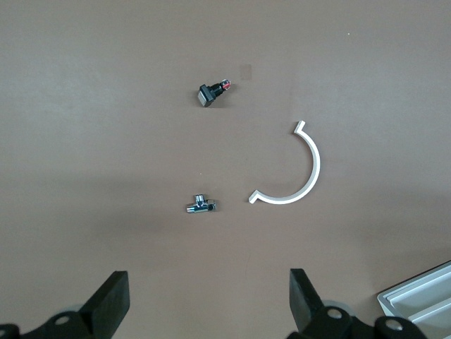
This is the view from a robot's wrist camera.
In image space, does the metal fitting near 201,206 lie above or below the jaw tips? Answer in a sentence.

The metal fitting near 201,206 appears above the jaw tips in the photo.

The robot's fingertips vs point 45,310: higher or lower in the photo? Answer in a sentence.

In the photo, the robot's fingertips appear higher than point 45,310.

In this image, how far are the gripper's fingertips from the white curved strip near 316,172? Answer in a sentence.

I'd put it at 17 inches.

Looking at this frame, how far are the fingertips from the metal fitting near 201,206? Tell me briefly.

Around 16 inches to the metal fitting near 201,206.

